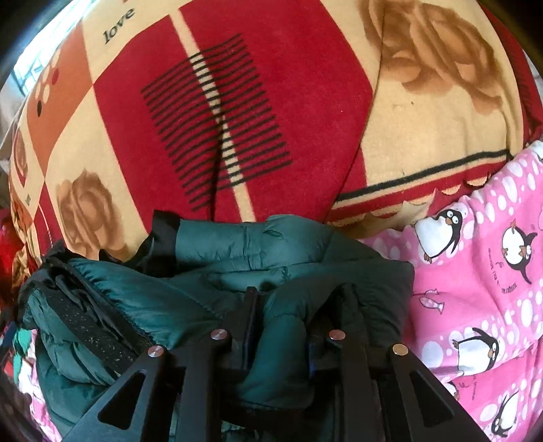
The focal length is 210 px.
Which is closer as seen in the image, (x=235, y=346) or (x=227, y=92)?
(x=235, y=346)

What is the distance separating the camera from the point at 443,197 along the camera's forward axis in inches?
5.68

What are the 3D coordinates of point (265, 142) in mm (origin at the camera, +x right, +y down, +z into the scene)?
(-7, -80, 158)

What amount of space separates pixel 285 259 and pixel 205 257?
72mm

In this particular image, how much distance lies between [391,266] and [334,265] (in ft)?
0.131

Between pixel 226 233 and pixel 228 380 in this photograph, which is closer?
pixel 228 380

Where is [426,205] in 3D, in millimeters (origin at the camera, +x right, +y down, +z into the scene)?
(139, -33, 152)

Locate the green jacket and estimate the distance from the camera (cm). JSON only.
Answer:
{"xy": [217, 275], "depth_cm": 16.4}

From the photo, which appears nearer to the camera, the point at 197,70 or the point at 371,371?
the point at 371,371

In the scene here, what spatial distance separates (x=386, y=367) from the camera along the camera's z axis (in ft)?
0.198

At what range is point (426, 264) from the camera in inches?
5.65

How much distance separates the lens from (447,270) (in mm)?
135

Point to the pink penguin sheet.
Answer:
(475,272)

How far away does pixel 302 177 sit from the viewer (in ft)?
0.544

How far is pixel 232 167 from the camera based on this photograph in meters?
0.171

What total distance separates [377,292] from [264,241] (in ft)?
0.283

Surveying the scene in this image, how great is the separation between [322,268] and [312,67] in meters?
0.155

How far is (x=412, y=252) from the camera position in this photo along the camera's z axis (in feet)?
0.487

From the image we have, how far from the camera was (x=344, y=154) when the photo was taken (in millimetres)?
152
